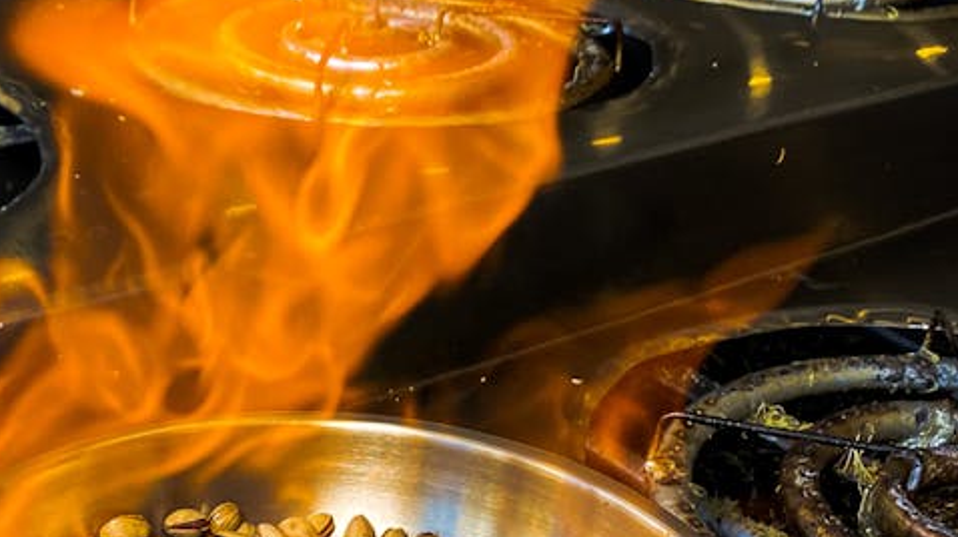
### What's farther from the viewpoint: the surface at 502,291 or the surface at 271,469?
The surface at 502,291

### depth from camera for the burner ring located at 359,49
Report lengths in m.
0.902 metres

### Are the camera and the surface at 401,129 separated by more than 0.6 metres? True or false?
True

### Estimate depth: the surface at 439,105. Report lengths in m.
0.856 metres

